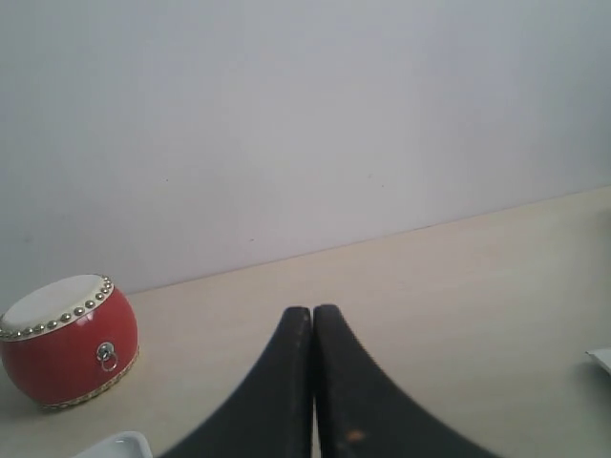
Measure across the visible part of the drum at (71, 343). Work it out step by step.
True size ≈ 13.9 cm
Edges: (43, 287), (97, 395)
Size in the image = sqrt((97 - 43)^2 + (395 - 287)^2) = 121 px
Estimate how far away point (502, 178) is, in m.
0.679
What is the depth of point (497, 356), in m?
0.423
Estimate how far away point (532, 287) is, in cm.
50.5
